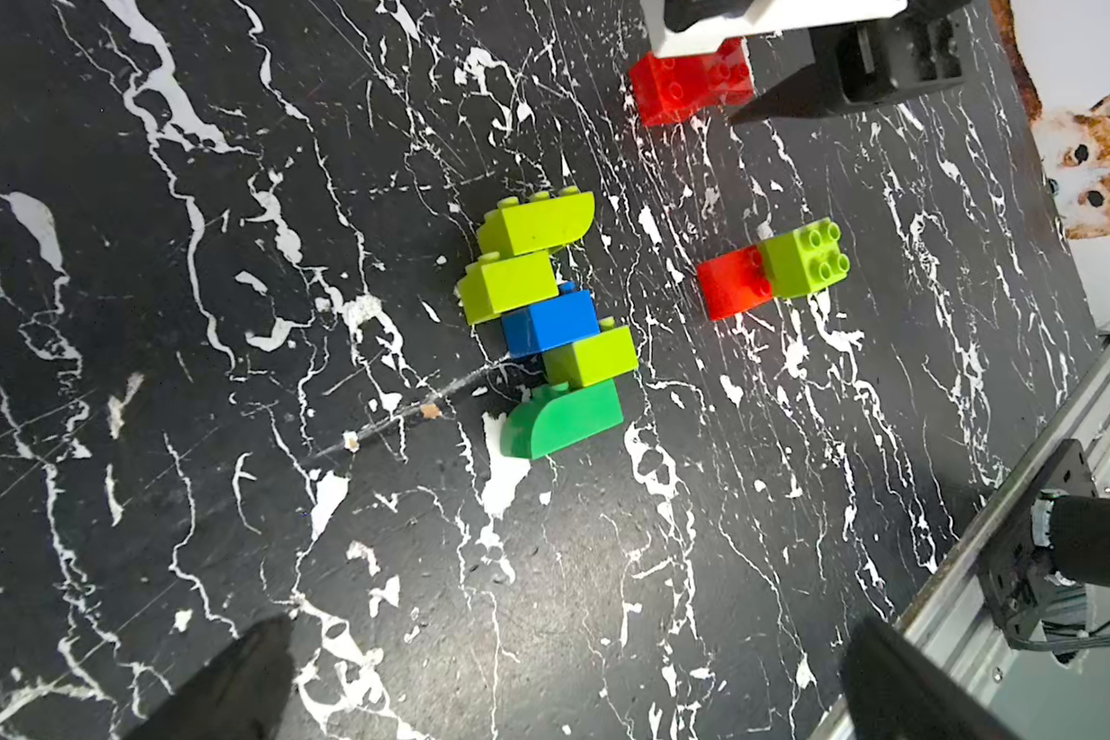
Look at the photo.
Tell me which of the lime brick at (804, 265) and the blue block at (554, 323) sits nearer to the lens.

the blue block

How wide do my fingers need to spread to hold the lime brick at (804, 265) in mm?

37 mm

